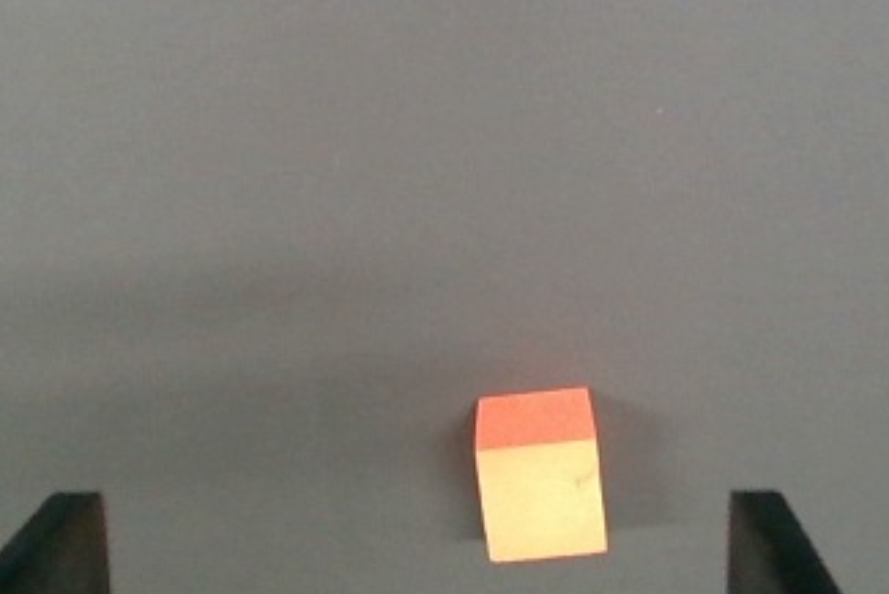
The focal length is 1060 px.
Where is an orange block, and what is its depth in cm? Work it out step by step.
Pixel: (534, 450)
Endpoints: (530, 392), (547, 556)
Span in the image = sqrt((547 - 530)**2 + (556 - 392)**2) = 165 px
Physical span ~ 8.3 cm
Distance = focal length * physical span / span in the image = 1060 * 8.3 / 165 = 53.3 cm
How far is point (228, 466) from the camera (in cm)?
59.6
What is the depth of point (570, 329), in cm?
57.3
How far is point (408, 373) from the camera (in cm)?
58.1
